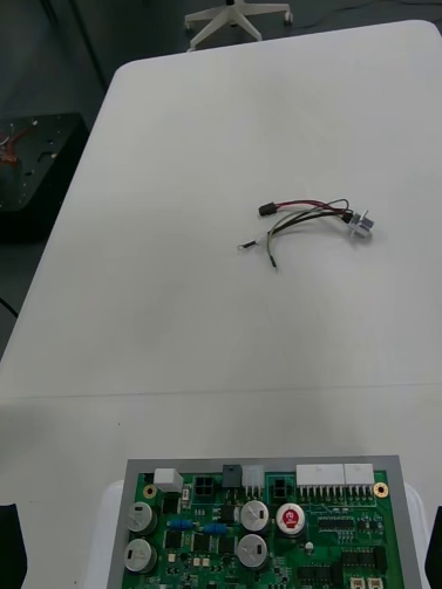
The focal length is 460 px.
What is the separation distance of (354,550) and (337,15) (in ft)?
9.84

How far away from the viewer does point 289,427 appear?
487 millimetres

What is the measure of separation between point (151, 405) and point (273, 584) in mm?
285

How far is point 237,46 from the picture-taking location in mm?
1085

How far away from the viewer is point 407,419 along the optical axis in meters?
0.47

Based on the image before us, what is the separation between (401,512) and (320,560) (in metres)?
0.06

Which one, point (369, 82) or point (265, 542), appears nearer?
point (265, 542)

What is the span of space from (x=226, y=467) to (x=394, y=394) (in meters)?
0.25

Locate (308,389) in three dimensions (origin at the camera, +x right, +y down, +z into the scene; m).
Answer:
(0.098, 0.106, 0.510)

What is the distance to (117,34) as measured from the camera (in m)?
3.02

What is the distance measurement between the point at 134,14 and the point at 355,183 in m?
3.15

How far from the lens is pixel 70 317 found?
643mm

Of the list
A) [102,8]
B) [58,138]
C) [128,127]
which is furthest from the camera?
[102,8]

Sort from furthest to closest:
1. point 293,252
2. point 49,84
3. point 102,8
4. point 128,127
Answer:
point 102,8, point 49,84, point 128,127, point 293,252

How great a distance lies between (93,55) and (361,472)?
245.5 centimetres

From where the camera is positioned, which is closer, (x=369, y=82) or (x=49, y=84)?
(x=369, y=82)

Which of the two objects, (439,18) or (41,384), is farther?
(439,18)

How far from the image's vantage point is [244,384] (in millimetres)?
529

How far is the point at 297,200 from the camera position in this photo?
0.70 m

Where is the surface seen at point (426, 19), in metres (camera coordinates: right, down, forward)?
(1.092, -1.468, 2.408)

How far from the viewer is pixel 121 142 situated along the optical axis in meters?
0.90

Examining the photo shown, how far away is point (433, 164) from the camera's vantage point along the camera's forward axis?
2.298 ft

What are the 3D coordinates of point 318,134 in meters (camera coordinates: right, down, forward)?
(0.170, -0.280, 0.799)
